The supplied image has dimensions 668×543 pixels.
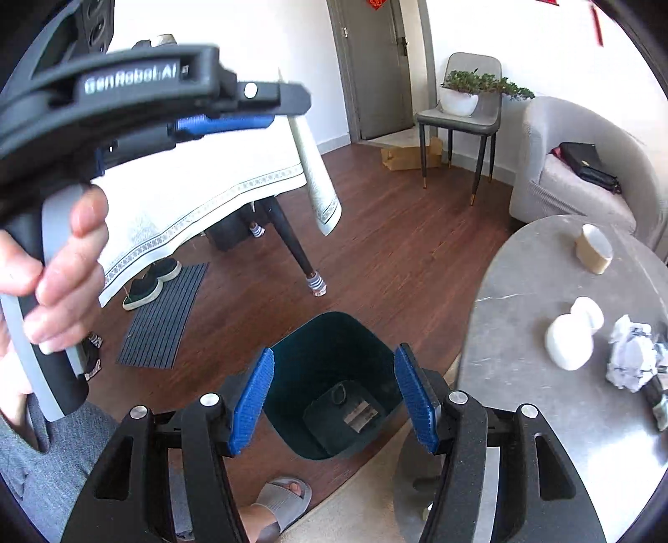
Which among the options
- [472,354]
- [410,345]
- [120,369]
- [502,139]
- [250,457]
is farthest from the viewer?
[502,139]

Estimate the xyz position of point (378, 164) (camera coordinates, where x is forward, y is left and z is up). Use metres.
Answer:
(1.653, -0.320, 0.822)

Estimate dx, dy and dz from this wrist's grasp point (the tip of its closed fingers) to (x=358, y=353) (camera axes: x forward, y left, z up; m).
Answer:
(0.411, -0.054, -0.118)

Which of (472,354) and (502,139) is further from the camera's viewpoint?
(502,139)

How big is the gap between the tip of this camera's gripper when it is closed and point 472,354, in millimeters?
84

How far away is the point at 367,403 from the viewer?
597 millimetres

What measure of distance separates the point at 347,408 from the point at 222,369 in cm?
41.9

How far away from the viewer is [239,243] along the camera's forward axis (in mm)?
1210

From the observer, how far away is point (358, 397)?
0.615 m

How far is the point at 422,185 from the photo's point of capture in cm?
136.4

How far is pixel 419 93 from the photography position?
83.59 inches

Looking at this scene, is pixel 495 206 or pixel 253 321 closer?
pixel 253 321

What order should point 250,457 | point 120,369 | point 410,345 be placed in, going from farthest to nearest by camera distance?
point 120,369, point 410,345, point 250,457

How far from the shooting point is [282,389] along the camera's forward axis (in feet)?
1.726

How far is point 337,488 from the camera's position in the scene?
1.505 feet

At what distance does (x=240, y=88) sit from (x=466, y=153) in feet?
5.913

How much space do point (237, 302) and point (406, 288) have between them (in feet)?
2.042

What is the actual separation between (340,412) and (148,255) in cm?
57.2

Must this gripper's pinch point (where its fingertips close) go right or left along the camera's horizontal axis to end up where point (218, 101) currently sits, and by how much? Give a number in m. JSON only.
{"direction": "left", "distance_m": 0.045}

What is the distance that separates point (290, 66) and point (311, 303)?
1.762m

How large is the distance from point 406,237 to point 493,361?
0.971m

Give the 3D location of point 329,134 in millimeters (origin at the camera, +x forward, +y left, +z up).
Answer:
(1948, 36, 1268)

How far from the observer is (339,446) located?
1.731 ft

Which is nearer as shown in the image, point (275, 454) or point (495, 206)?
point (275, 454)

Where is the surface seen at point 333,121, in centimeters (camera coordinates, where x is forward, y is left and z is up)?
(190.0, -0.4, 138.0)

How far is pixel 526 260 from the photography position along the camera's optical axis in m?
0.177

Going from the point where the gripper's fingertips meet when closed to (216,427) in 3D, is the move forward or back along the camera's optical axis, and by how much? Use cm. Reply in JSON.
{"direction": "back", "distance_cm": 6.4}
